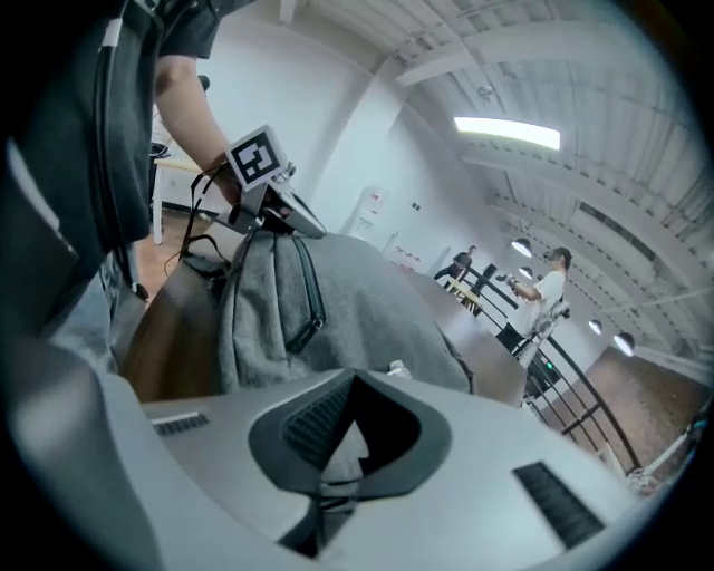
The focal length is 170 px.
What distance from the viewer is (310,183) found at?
2.084 meters

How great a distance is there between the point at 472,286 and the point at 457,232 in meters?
1.466

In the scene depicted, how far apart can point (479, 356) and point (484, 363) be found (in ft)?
0.102

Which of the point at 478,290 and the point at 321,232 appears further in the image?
the point at 478,290

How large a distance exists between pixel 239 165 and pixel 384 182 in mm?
2700

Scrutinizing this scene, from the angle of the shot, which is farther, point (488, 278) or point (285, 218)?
point (488, 278)

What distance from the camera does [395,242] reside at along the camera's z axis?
3206 millimetres

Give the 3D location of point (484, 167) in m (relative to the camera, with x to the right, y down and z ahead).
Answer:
(2.661, -2.373, 2.573)

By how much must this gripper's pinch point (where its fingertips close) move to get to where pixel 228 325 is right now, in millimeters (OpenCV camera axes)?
(-104, -15, 16)

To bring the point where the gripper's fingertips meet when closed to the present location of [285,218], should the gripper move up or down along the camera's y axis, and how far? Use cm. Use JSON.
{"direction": "up", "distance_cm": 15.8}

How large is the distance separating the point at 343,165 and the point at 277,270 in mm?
2269

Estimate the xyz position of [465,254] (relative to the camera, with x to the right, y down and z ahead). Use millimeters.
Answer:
(2642, -657, 3617)

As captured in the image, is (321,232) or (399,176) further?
(399,176)

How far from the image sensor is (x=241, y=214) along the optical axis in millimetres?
225

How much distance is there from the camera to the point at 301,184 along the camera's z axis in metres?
2.051

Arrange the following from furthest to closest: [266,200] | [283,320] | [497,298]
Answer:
[497,298] → [266,200] → [283,320]

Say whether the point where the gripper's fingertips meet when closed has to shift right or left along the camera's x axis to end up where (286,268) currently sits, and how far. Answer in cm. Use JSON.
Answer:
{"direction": "left", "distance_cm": 7.5}

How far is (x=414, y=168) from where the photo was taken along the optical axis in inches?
93.46

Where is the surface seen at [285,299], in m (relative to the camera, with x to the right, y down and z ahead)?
(-0.073, 0.018, 0.162)

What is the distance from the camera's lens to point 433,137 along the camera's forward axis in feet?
6.806

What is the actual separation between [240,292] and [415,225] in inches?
134.86

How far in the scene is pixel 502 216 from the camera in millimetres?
3875

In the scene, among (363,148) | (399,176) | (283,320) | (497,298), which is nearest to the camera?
(283,320)

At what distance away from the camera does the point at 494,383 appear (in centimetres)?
38.8

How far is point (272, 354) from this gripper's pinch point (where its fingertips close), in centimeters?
6.9

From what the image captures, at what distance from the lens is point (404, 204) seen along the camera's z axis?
2.757 m

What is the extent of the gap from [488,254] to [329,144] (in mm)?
5713
